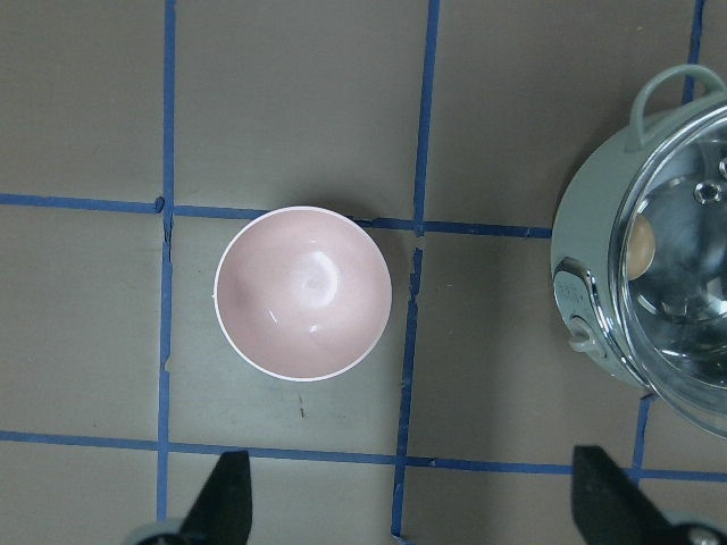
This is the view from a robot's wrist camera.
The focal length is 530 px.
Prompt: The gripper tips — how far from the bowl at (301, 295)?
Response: About 35.4 centimeters.

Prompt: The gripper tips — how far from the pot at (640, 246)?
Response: About 35.2 centimeters.

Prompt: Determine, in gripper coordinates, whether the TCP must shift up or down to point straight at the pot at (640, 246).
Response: Up.

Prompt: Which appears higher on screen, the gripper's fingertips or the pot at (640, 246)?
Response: The pot at (640, 246).

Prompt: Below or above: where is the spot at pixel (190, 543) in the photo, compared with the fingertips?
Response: Below.

